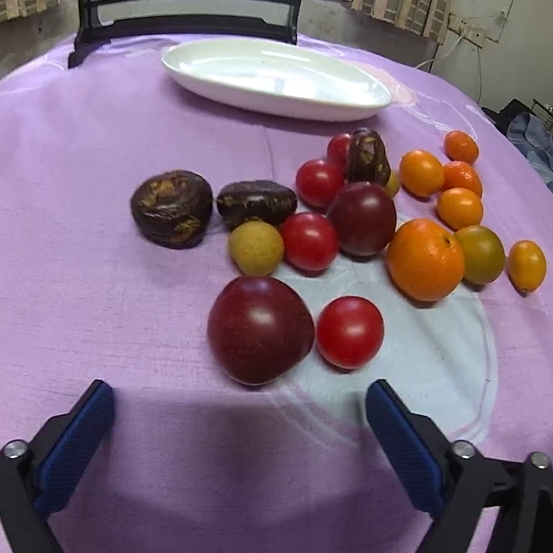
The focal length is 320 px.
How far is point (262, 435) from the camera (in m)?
0.113
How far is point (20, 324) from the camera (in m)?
0.124
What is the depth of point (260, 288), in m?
0.107
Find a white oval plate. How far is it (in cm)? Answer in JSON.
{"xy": [250, 74], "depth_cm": 30.8}
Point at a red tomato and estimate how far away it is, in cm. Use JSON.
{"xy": [350, 330], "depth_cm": 11.7}
